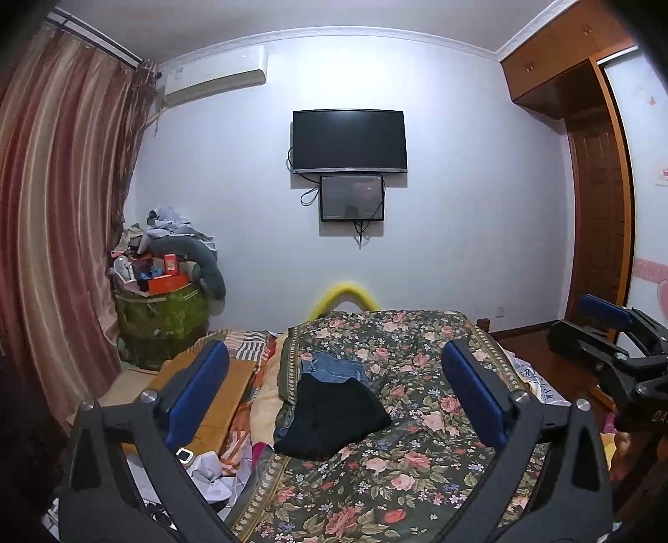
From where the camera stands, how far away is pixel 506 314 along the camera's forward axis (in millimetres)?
1815

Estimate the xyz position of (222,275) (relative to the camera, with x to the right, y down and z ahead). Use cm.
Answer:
(-80.1, 4.6, 170.3)

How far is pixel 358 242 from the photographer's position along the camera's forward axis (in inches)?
65.98

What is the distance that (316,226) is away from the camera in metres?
1.654

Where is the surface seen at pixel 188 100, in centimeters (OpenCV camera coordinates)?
(-116.9, -134.2, 145.5)

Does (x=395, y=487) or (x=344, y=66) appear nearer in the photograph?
(x=395, y=487)

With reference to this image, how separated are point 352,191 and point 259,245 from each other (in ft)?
2.328

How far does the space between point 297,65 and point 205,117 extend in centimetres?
78.5

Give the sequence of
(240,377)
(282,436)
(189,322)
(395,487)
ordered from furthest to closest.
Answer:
(189,322) → (240,377) → (282,436) → (395,487)

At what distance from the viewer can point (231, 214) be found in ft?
5.334

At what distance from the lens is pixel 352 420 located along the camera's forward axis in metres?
0.495

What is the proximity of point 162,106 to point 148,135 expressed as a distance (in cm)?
27.5

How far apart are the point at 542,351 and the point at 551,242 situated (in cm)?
96.9

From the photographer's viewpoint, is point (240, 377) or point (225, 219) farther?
point (225, 219)

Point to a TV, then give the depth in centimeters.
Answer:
(349, 140), 148.1 centimeters

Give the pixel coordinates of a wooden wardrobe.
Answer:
(601, 209)

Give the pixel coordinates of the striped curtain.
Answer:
(54, 234)

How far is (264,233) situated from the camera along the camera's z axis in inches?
65.22

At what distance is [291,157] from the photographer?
4.937ft

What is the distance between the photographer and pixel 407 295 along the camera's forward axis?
175.4cm

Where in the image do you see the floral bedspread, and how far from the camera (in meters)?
(418, 451), 0.356 meters
